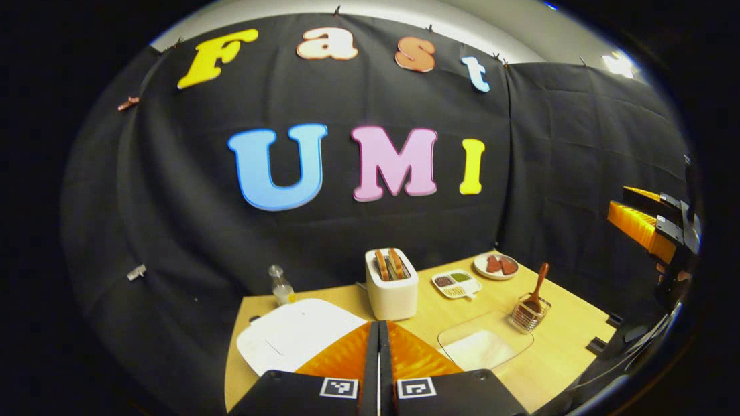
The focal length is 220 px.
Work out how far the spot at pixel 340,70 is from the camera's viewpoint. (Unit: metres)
Its depth is about 0.646 m.
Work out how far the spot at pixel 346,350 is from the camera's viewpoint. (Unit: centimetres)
Around 7.7 cm.
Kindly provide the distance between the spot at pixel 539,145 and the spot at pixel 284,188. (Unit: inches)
Roughly 47.3 in.
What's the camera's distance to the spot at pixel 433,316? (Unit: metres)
The spot at pixel 433,316 sits about 0.549 m away.
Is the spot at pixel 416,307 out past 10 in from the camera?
Yep.
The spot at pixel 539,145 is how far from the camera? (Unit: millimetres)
I'd estimate 806 mm.
